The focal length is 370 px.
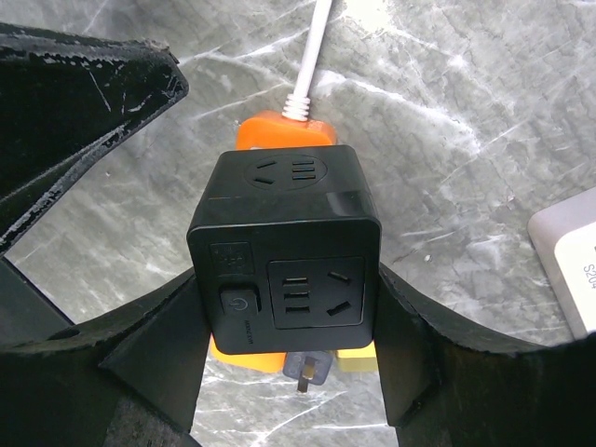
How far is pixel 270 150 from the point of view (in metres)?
0.152

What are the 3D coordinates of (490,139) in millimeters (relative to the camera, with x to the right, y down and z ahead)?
(100, -44, 197)

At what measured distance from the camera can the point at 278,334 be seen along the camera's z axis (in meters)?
0.131

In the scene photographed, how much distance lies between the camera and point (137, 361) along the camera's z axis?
0.259 ft

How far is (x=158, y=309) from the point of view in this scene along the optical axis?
0.302 feet

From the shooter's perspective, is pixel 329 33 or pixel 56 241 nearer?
pixel 329 33

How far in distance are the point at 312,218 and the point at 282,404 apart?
0.235 meters

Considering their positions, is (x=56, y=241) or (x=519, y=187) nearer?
(x=519, y=187)

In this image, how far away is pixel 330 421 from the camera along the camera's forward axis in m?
0.292

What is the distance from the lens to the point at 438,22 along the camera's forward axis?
179mm

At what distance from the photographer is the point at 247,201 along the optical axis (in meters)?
0.118

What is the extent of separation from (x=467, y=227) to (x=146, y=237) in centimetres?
20.6

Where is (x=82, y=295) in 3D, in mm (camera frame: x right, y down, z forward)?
(-168, 56, 274)

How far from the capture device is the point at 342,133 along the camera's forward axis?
205mm

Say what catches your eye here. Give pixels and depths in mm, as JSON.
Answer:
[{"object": "black socket cube", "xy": [284, 242], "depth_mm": 111}, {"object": "metal pin", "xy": [306, 371], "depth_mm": 219}]

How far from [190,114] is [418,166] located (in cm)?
13.4

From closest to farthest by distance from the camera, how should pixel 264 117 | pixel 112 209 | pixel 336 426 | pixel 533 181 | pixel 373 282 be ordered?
1. pixel 373 282
2. pixel 264 117
3. pixel 533 181
4. pixel 112 209
5. pixel 336 426

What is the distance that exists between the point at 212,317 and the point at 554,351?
0.349ft
